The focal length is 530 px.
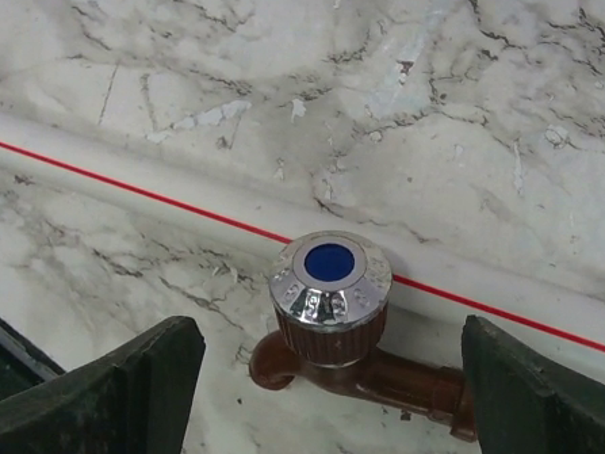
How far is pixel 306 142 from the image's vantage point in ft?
0.73

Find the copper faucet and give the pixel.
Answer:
(364, 361)

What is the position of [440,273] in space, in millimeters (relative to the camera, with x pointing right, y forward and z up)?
(48, 182, -16)

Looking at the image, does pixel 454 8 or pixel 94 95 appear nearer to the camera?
pixel 454 8

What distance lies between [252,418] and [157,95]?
153 mm

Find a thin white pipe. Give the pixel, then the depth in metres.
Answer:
[561, 313], 0.168 metres

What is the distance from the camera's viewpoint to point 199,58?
241 mm

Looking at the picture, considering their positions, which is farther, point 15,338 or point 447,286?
point 15,338

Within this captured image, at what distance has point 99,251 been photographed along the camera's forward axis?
268mm

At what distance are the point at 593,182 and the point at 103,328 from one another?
23.1cm

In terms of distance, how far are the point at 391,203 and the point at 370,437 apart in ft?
0.33

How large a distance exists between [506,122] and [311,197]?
82 mm

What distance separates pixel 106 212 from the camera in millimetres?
265

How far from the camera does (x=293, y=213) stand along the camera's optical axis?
0.21m

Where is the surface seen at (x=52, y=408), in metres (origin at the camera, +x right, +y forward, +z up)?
(-0.041, 0.088, -0.030)

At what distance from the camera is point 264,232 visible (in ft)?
0.67

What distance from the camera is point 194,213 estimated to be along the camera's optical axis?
21.5cm

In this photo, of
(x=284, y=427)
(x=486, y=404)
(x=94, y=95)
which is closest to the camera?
(x=486, y=404)

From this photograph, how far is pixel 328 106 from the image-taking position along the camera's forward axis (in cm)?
21.9
